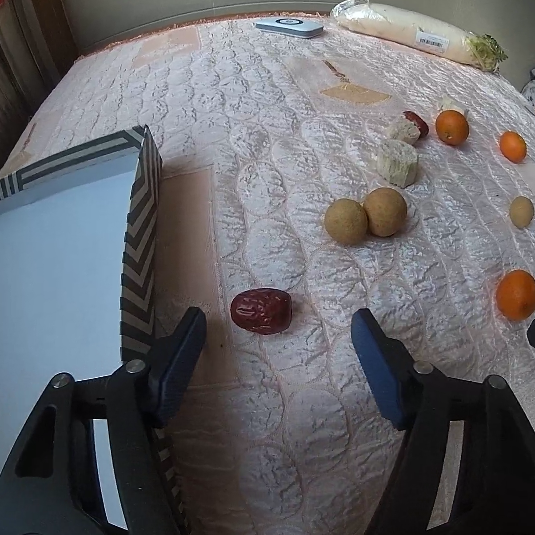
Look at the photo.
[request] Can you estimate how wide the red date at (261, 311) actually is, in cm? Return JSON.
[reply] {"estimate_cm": 2.8}
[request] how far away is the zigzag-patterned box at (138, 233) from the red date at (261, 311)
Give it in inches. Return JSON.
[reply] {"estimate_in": 2.7}
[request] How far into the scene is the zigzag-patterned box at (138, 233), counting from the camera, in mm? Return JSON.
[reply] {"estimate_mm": 121}
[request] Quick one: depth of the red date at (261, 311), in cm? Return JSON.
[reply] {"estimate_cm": 11.5}
